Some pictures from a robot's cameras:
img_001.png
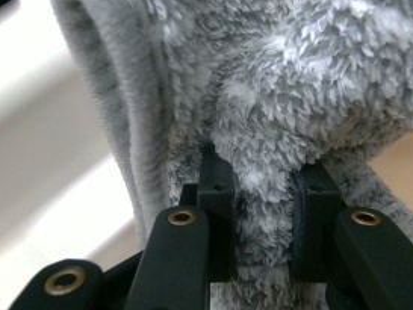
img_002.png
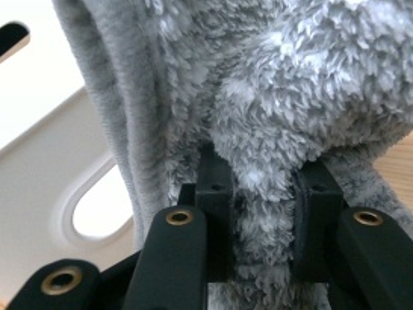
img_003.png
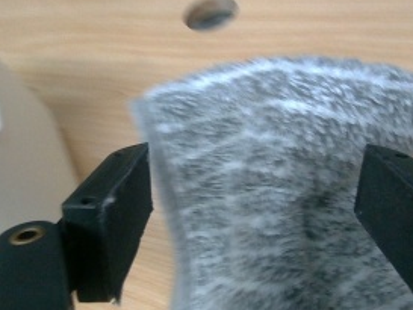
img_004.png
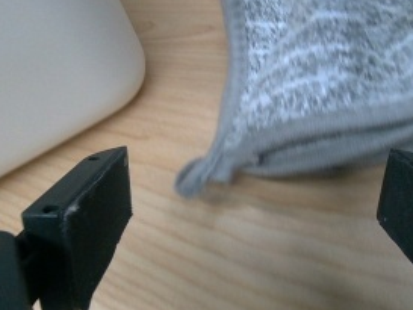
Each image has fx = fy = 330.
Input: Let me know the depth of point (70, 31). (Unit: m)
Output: 0.158 m
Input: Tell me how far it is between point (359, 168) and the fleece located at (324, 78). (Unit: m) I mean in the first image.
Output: 0.035 m
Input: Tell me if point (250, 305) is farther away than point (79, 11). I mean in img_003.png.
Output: no
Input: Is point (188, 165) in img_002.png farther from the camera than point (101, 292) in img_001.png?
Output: yes
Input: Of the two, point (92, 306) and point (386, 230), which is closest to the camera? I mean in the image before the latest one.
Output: point (386, 230)
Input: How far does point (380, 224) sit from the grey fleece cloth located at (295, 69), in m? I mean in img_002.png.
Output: 0.041 m
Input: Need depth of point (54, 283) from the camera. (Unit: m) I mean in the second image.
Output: 0.061 m
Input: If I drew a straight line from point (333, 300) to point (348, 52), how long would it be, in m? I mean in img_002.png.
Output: 0.058 m
